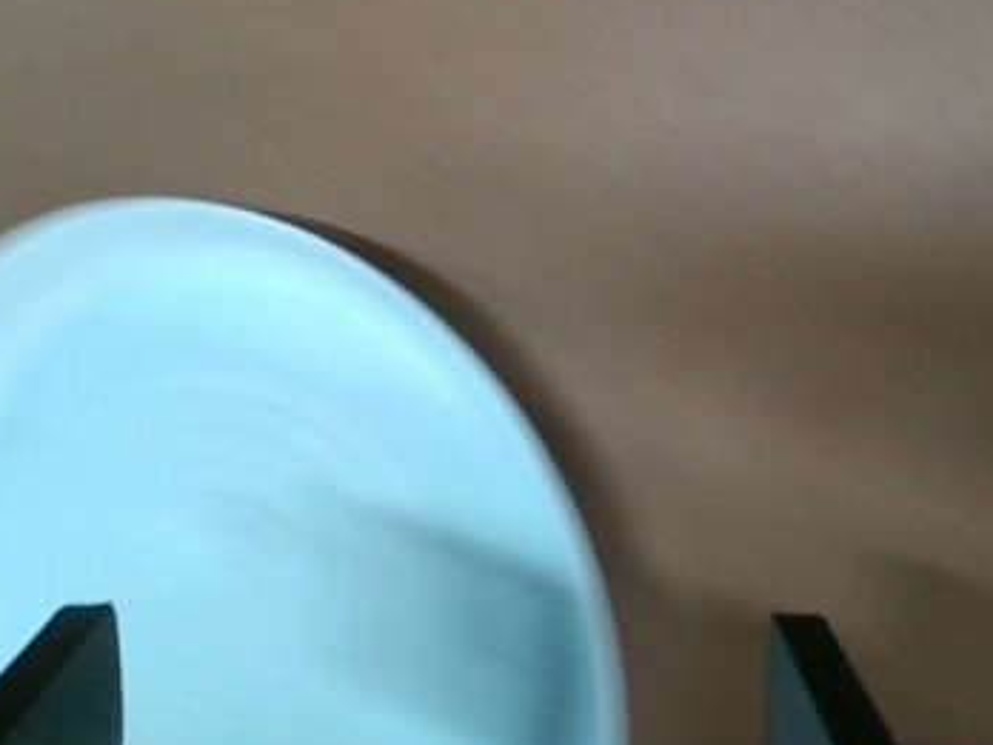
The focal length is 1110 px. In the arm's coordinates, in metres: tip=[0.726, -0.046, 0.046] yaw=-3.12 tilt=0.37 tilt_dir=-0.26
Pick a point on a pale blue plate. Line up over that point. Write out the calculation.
Pale blue plate: at (172, 412)
Spot straight below the gripper: (536, 566)
Offset right in the picture ≈ -0.084 m
Offset up in the picture ≈ 0.023 m
Picture right, in the arm's axes = (cos(yaw), sin(yaw)) = (cos(-3.12), sin(-3.12)) = (-1.000, -0.022)
Picture up, in the arm's axes = (-sin(yaw), cos(yaw)) = (0.022, -1.000)
Move = offset right × picture right + offset up × picture up = -0.084 × (-1.000, -0.022) + 0.023 × (0.022, -1.000) = (0.085, -0.021) m
Goal = tip + move = (0.726, -0.046) + (0.085, -0.021) = (0.811, -0.067) m
Distance to move = √(0.085² + (-0.021)²) = 0.088 m
Lined up already (within 0.02 m)? 0.088 ≥ 0.02, so no
